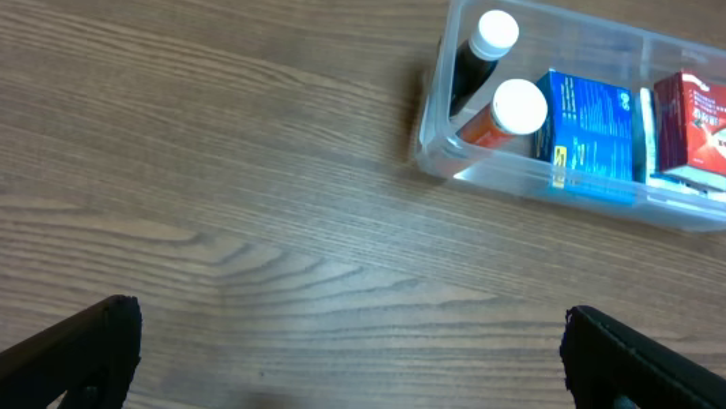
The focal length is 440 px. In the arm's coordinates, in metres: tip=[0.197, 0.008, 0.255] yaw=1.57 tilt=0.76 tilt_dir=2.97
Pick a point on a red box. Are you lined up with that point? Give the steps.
Red box: at (707, 157)
Going straight down, the gripper lands at: (294, 303)
Offset right in the picture: about 0.318 m
Offset up in the picture: about 0.113 m
Picture right, in the arm's axes = (cos(yaw), sin(yaw)) = (cos(1.57), sin(1.57)) = (0.001, 1.000)
Picture up, in the arm's axes = (-sin(yaw), cos(yaw)) = (-1.000, 0.001)
Move = offset right * picture right + offset up * picture up = 0.318 * (0.001, 1.000) + 0.113 * (-1.000, 0.001) = (-0.113, 0.318) m
Goal = tip + move = (0.197, 0.008) + (-0.113, 0.318) = (0.084, 0.326) m
Distance to move = sqrt((-0.113)^2 + 0.318^2) = 0.337 m
Lined up (within 0.02 m)? 0.337 >= 0.02, so no
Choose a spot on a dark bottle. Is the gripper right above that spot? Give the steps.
Dark bottle: at (492, 40)
Going straight down, the gripper lands at: (294, 303)
Offset right in the picture: about 0.122 m
Offset up in the picture: about 0.175 m
Picture right, in the arm's axes = (cos(yaw), sin(yaw)) = (cos(1.57), sin(1.57)) = (0.001, 1.000)
Picture up, in the arm's axes = (-sin(yaw), cos(yaw)) = (-1.000, 0.001)
Move = offset right * picture right + offset up * picture up = 0.122 * (0.001, 1.000) + 0.175 * (-1.000, 0.001) = (-0.175, 0.122) m
Goal = tip + move = (0.197, 0.008) + (-0.175, 0.122) = (0.022, 0.130) m
Distance to move = sqrt((-0.175)^2 + 0.122^2) = 0.213 m
Lined up (within 0.02 m)? 0.213 >= 0.02, so no
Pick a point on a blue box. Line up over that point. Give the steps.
Blue box: at (583, 141)
Going straight down, the gripper lands at: (294, 303)
Offset right in the picture: about 0.241 m
Offset up in the picture: about 0.136 m
Picture right, in the arm's axes = (cos(yaw), sin(yaw)) = (cos(1.57), sin(1.57)) = (0.001, 1.000)
Picture up, in the arm's axes = (-sin(yaw), cos(yaw)) = (-1.000, 0.001)
Move = offset right * picture right + offset up * picture up = 0.241 * (0.001, 1.000) + 0.136 * (-1.000, 0.001) = (-0.136, 0.241) m
Goal = tip + move = (0.197, 0.008) + (-0.136, 0.241) = (0.061, 0.249) m
Distance to move = sqrt((-0.136)^2 + 0.241^2) = 0.277 m
Lined up before the move (within 0.02 m)? 0.277 >= 0.02, so no
